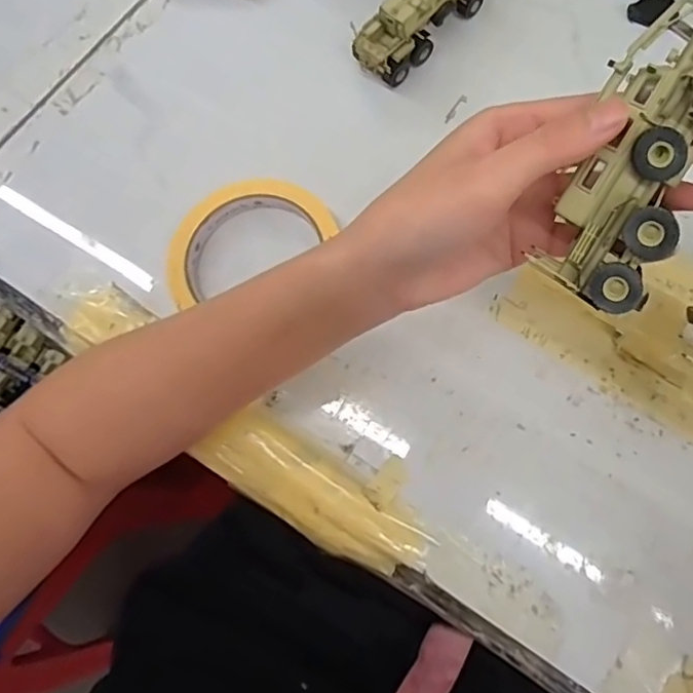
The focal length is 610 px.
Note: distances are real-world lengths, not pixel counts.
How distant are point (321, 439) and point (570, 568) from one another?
0.148 meters

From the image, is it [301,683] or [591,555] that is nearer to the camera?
[591,555]

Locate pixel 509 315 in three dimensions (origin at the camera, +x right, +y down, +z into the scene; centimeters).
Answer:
(9.9, -1.9, 35.1)

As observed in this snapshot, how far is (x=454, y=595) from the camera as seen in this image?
334 mm

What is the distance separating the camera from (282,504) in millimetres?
349

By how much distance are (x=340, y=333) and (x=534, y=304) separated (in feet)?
0.462

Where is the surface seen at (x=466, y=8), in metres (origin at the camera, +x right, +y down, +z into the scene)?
(0.081, -0.228, 0.370)

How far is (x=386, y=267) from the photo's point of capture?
22.8 centimetres

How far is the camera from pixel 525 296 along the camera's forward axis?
0.349 meters

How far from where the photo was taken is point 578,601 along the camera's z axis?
324 millimetres

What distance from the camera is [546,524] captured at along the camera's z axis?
332 mm

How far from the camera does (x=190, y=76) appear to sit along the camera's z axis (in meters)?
0.403

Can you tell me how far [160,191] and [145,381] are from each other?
0.152m

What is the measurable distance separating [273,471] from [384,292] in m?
0.150

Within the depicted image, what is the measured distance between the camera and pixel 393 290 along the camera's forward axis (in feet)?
0.784

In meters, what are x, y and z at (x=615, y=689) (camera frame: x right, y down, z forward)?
(0.137, 0.168, 0.316)

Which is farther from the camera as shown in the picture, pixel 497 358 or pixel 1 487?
pixel 497 358

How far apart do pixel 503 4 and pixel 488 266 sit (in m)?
0.251

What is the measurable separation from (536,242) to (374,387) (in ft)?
0.467

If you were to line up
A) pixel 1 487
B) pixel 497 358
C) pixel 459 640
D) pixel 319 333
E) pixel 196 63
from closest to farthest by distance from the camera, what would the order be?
pixel 319 333
pixel 1 487
pixel 497 358
pixel 196 63
pixel 459 640

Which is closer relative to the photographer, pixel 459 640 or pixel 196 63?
pixel 196 63

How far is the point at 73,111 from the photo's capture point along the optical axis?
1.351 ft

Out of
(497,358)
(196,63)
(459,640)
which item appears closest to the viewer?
(497,358)
